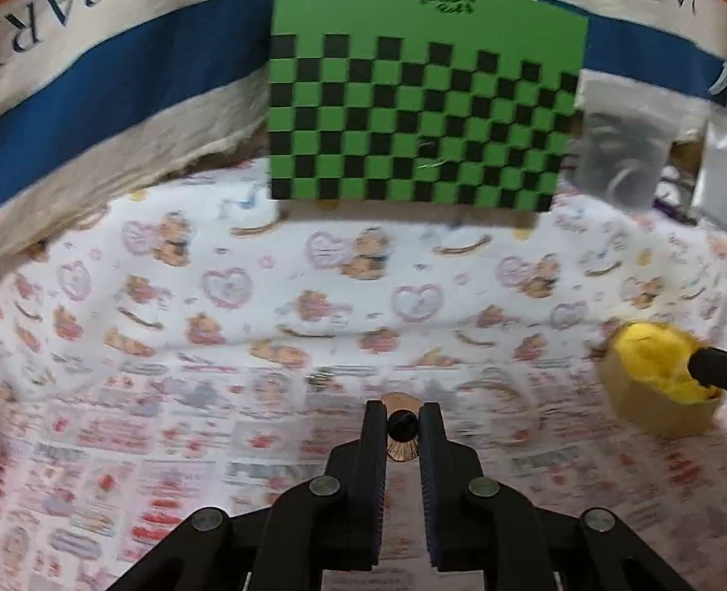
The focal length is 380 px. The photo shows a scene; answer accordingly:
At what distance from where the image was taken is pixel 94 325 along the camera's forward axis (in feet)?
0.823

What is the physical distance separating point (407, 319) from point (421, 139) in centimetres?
12.9

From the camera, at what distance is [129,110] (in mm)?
184

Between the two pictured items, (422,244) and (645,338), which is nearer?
(422,244)

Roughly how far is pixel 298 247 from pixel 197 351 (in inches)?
4.76

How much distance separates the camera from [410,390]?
272 millimetres

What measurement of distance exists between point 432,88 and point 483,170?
0.056 m

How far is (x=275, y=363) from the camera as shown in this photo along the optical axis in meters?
0.290

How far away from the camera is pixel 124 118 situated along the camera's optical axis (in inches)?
7.28

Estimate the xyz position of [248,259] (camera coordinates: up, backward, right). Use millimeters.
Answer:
(24, -238, -74)

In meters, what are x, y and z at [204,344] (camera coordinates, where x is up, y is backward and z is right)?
(-0.036, -0.270, -0.121)

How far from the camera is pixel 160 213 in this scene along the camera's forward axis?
0.221 meters

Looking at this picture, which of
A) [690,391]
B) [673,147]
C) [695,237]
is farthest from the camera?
[673,147]

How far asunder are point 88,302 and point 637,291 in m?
0.461

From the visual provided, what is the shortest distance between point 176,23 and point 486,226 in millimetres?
241

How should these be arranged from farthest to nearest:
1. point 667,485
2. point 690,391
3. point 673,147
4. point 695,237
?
point 673,147 > point 695,237 > point 690,391 > point 667,485

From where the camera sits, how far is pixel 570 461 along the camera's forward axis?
0.208 m

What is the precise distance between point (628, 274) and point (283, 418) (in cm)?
29.9

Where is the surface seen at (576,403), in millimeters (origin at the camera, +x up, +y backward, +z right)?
(-84, -257, 167)

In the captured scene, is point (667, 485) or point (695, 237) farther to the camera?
point (695, 237)

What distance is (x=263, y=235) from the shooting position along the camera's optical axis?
0.231m

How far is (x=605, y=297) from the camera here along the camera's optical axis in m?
0.278

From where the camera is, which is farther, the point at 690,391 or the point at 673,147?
the point at 673,147
